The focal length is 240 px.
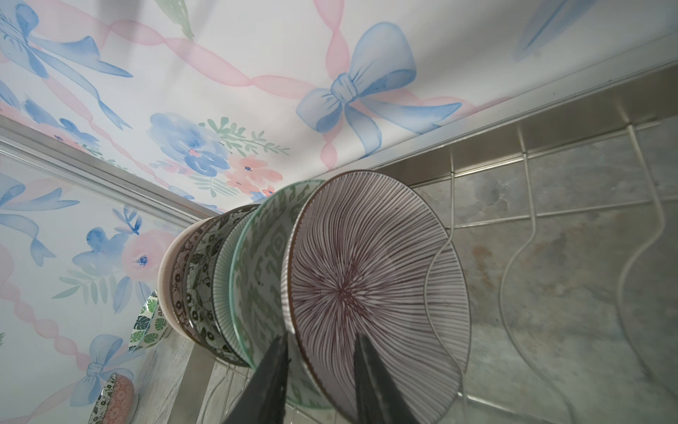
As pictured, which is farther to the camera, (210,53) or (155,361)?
(155,361)

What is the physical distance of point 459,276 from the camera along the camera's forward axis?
13.8 cm

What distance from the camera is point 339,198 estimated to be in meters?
0.132

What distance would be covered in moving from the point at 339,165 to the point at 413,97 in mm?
143

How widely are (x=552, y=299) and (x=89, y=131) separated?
2.211ft

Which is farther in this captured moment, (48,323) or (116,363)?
(116,363)

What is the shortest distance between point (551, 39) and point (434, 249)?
18.1 cm

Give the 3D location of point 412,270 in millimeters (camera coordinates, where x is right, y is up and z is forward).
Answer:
(57, -34, 146)

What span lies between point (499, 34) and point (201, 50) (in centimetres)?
27.8

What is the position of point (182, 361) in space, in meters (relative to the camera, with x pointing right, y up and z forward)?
(-0.249, -0.255, 0.430)

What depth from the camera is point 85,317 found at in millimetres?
585

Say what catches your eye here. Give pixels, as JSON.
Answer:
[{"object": "dish rack", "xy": [525, 157]}]

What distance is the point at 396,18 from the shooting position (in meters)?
0.192

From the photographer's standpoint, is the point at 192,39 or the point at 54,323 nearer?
the point at 192,39

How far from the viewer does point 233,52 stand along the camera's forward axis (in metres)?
0.249

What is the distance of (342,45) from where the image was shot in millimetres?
220

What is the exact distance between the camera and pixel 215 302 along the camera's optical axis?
14.4 centimetres

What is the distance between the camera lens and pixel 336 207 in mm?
133
